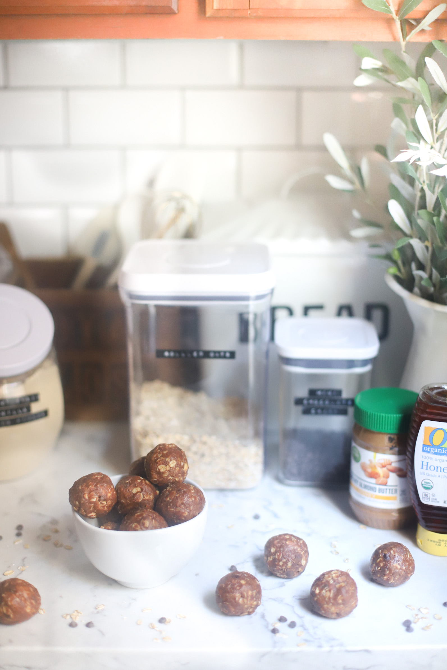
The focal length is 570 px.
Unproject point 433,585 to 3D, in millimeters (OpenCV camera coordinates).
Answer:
(255, 305, 695)

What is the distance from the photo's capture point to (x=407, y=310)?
3.34ft

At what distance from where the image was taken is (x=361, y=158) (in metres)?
1.01

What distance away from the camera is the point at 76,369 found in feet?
3.61

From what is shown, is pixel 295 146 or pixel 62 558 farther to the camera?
pixel 295 146

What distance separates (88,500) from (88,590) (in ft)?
0.39

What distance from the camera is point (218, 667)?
60cm

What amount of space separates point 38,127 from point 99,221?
0.19m

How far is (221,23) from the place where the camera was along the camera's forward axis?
0.75m

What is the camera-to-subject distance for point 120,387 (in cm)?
110

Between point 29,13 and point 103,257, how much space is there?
16.4 inches

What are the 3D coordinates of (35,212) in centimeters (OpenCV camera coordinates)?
(-35, -23, 106)

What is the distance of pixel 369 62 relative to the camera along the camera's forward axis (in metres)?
0.78

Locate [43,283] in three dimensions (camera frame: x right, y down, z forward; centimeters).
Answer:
(-34, -10, 108)

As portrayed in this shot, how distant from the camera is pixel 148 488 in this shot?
2.27ft

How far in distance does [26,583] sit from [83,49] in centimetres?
85

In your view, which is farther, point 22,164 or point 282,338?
point 22,164

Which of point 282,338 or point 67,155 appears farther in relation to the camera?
point 67,155

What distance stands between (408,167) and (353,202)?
0.88ft

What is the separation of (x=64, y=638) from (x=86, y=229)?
69 centimetres

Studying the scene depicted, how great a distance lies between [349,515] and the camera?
84 cm
